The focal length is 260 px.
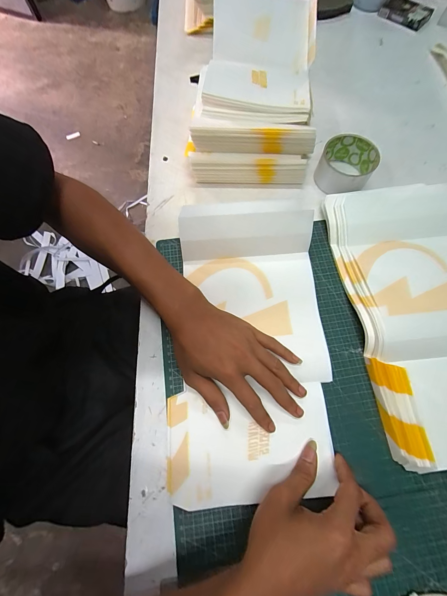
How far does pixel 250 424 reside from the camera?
0.972 ft

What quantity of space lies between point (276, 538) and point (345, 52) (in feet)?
2.732

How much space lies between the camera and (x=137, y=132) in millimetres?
1449

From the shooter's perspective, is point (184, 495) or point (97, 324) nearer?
point (184, 495)

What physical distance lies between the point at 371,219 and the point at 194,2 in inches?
23.18

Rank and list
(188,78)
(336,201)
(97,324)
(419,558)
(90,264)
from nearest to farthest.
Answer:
1. (419,558)
2. (336,201)
3. (97,324)
4. (188,78)
5. (90,264)

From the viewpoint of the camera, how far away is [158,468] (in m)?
0.286

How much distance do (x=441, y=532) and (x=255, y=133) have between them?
0.509 meters

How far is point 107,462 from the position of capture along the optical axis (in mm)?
359

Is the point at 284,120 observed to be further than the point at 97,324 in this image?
No

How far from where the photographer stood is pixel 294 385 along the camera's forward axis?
29.9 centimetres

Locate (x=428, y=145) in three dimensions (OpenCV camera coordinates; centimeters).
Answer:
(36.5, -27.1, 46.2)

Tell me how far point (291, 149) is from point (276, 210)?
121 mm

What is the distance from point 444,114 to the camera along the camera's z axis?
47.9 centimetres

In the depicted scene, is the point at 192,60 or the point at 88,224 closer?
the point at 88,224

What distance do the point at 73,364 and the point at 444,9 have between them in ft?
3.423

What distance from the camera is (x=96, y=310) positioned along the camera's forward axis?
1.447ft

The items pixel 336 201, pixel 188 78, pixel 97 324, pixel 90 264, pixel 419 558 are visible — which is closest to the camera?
pixel 419 558

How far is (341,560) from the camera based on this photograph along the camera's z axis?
0.667 feet

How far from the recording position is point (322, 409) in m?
0.307

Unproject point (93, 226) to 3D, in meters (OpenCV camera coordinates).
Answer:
(-0.158, -0.087, 0.314)

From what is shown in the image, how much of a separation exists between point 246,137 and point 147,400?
37.0cm

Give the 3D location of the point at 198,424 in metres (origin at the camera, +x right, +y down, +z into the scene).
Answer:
(-0.028, 0.144, 0.297)
